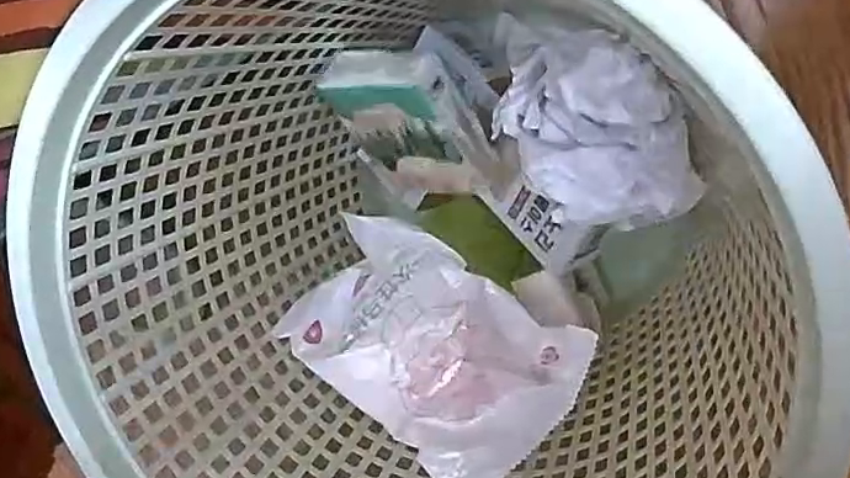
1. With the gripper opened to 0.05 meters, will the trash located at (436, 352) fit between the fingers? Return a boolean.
false
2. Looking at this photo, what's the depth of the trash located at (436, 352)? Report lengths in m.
0.300
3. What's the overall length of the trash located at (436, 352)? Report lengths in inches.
4.5
